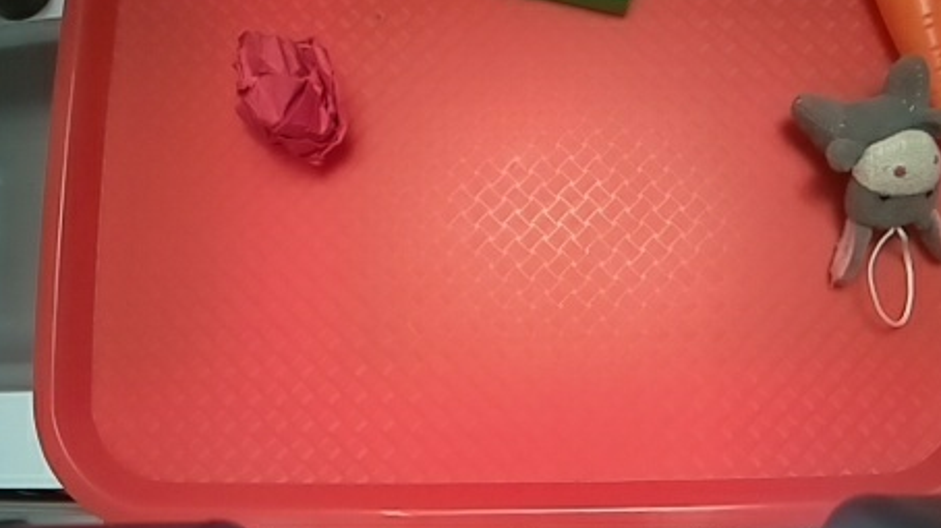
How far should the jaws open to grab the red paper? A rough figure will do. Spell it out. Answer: Forty-two millimetres.
